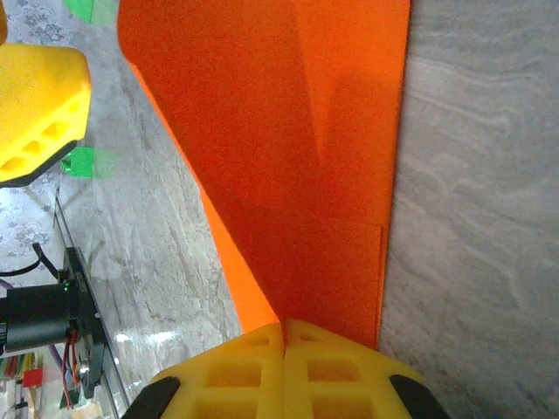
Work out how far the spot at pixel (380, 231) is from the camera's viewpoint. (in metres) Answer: 0.080
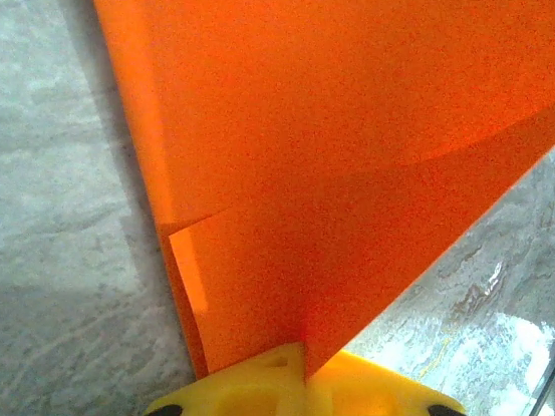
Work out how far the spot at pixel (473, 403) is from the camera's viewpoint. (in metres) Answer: 0.151
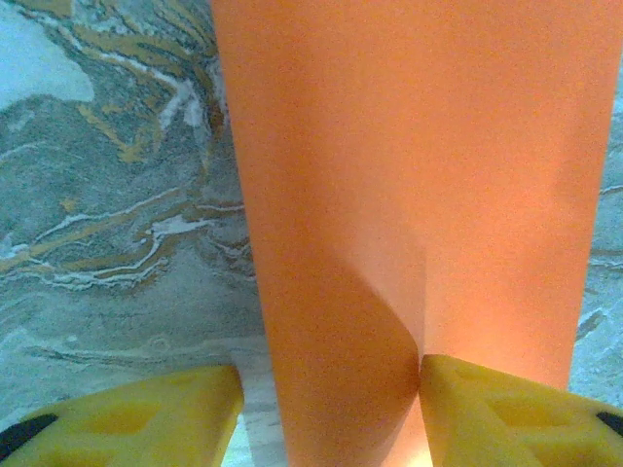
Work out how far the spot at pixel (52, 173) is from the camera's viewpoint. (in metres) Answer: 0.067
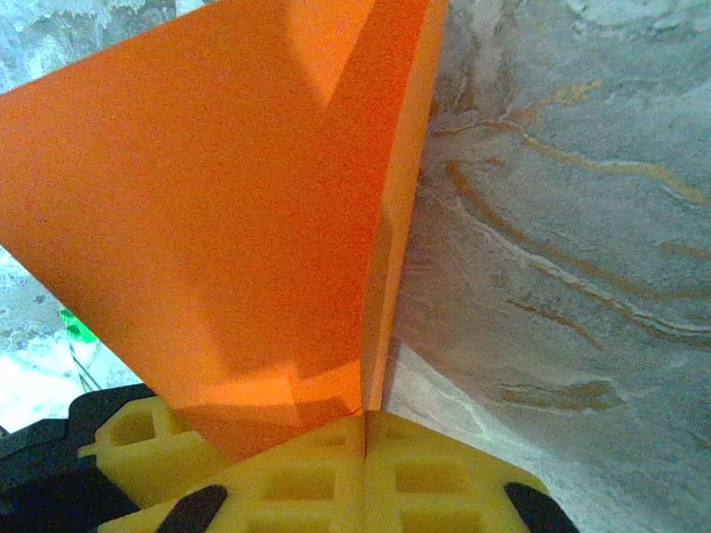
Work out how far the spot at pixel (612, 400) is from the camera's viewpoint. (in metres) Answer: 0.078
